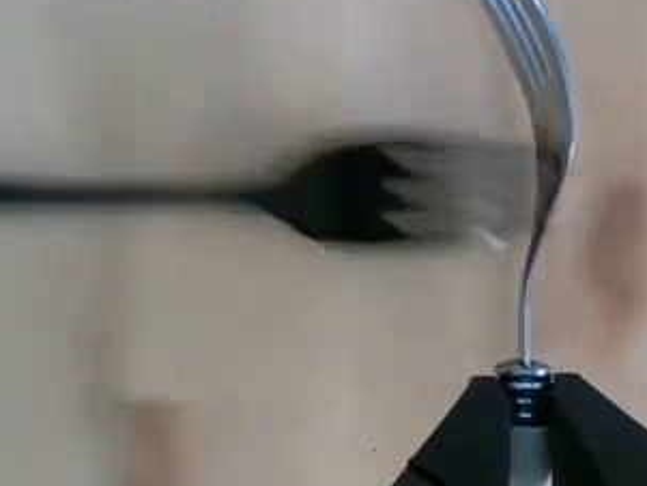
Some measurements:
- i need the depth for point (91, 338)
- 158 millimetres
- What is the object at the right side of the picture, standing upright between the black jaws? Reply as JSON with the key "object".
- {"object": "fork"}
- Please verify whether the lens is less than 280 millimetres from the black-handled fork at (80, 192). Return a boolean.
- True
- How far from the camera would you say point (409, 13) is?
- 154 millimetres
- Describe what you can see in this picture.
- A metal fork is held upright in black gripper jaws at the right, while a blurry dark fork lies sideways to its left over a pale, wood-toned surface.
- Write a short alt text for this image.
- A gripper holds a metal fork near another, blurry dark fork.
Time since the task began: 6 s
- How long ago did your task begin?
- Your task began 6 seconds ago.
